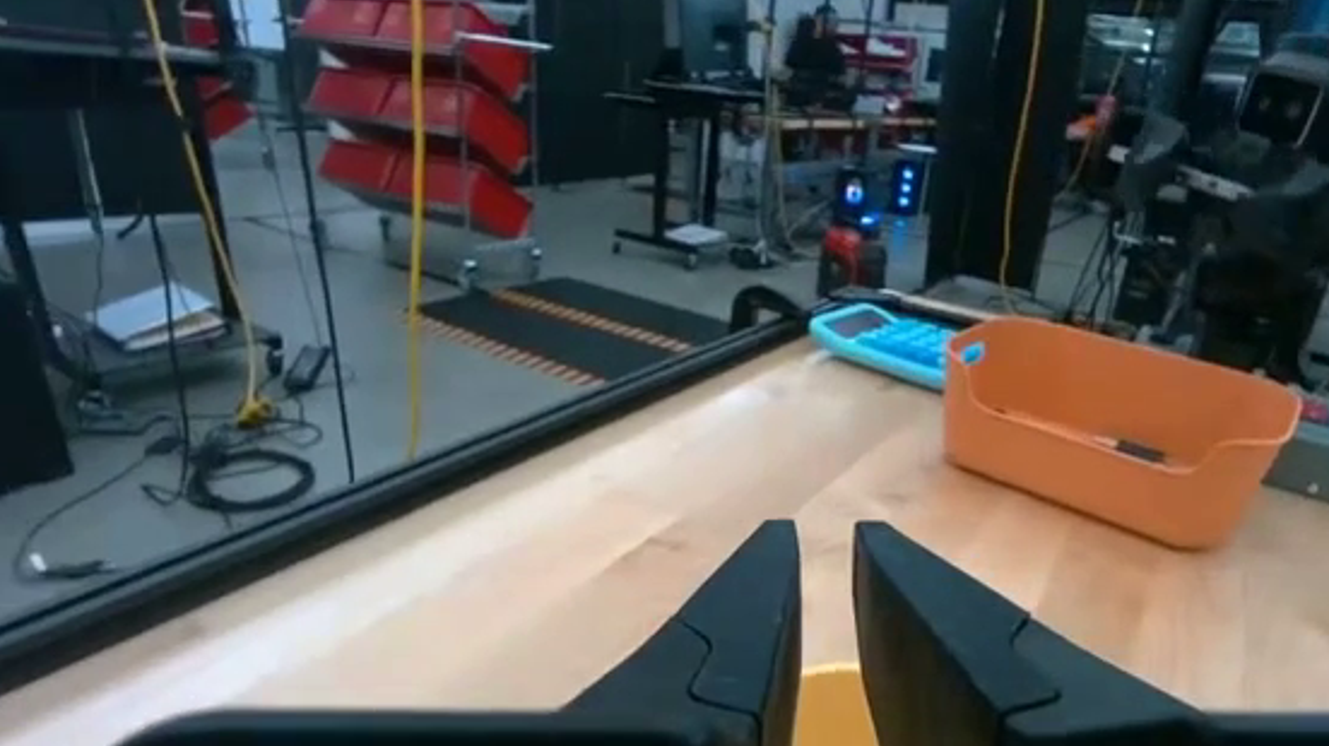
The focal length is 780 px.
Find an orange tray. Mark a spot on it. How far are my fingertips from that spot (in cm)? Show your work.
Where the fingertips would meet: pixel (837, 558), depth ≈ 11.0 cm
Orange tray: pixel (1130, 429), depth ≈ 54.9 cm
Forward = object depth − fingertip depth = 54.9 − 11.0 = 43.9 cm
Right of the fingertips ≈ 24.8 cm
Down from the fingertips ≈ -1.4 cm
Distance = √(forward² + right² + down²) = √(43.9² + 24.8² + (-1.4)²) = 50.4 cm
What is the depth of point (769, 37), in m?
3.972
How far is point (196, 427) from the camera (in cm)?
223.0
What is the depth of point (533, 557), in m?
0.390
